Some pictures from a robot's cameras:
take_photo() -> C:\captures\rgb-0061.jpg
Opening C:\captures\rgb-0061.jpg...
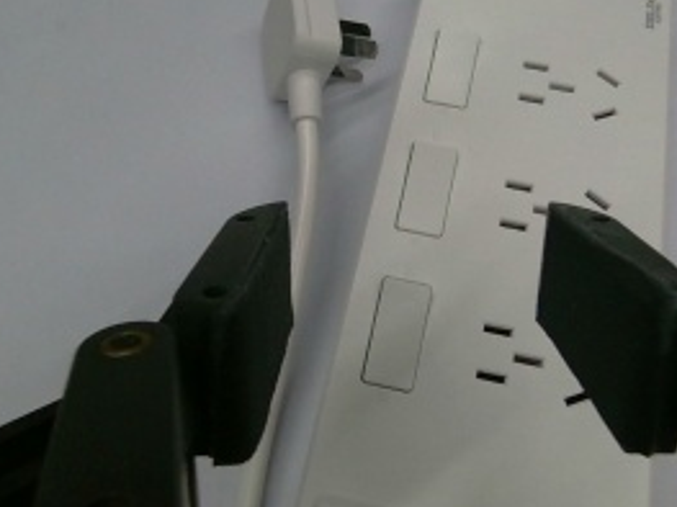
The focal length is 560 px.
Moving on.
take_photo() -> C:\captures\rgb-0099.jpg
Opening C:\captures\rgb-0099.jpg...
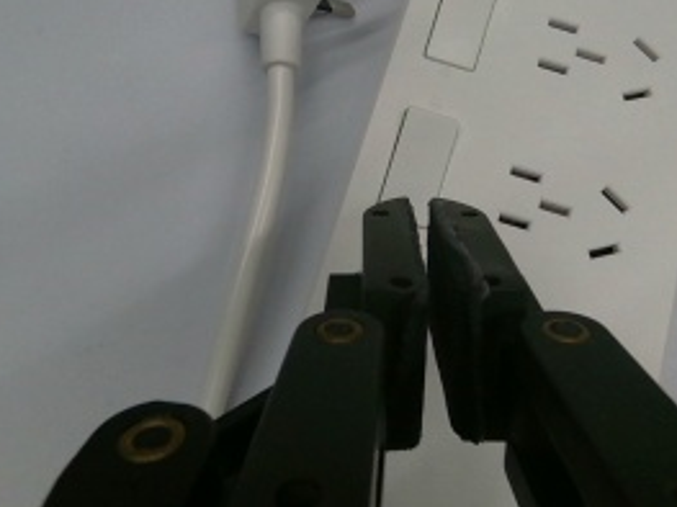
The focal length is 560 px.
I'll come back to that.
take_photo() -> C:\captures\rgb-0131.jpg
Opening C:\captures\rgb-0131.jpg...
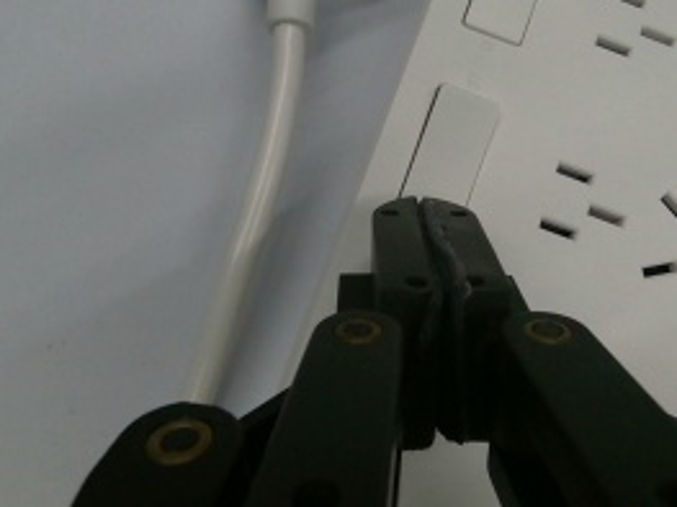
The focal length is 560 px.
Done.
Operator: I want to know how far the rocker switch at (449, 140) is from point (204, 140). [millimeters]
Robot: 60mm
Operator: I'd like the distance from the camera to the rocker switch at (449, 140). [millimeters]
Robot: 112mm
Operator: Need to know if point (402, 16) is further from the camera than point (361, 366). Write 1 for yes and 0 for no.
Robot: 1
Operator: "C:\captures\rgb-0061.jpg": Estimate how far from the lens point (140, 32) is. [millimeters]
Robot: 214mm
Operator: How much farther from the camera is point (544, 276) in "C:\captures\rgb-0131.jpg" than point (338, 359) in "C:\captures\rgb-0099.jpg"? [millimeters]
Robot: 43mm
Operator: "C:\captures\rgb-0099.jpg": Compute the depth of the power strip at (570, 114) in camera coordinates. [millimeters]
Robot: 135mm
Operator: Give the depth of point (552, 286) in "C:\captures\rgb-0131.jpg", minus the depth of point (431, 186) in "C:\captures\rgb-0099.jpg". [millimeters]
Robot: -24mm
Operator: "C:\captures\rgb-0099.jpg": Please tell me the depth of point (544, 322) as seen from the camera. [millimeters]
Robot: 73mm
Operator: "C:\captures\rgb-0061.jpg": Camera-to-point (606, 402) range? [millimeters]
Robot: 85mm
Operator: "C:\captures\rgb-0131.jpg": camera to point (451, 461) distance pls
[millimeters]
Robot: 96mm
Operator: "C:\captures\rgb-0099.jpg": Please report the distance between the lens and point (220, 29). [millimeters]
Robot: 167mm
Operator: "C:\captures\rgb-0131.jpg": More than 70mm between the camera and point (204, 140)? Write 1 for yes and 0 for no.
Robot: 1
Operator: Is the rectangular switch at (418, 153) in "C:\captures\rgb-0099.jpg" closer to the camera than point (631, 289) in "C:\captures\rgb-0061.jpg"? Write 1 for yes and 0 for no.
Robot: 0
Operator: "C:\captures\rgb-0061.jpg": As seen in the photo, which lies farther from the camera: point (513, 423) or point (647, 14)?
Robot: point (647, 14)
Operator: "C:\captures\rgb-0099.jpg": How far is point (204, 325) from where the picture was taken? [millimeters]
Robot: 152mm
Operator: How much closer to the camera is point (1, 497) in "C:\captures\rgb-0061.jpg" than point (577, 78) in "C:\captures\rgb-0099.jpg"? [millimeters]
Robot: 69mm
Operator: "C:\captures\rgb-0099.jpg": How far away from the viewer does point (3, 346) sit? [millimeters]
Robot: 152mm
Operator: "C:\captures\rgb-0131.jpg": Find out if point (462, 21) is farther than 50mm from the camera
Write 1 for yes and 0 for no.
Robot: 1
